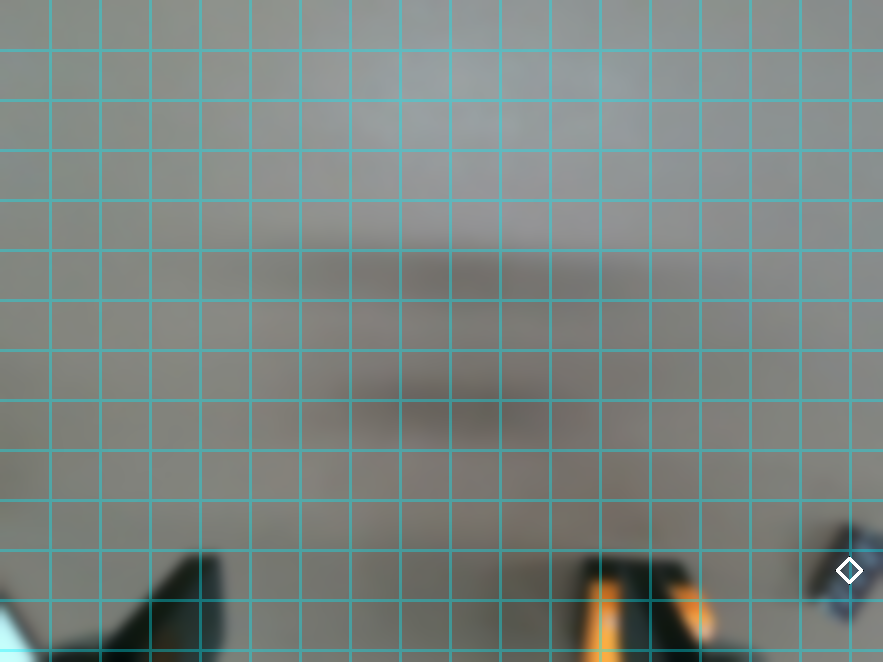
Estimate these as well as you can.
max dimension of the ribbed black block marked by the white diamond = 2.5 in
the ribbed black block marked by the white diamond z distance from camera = 18.0 in
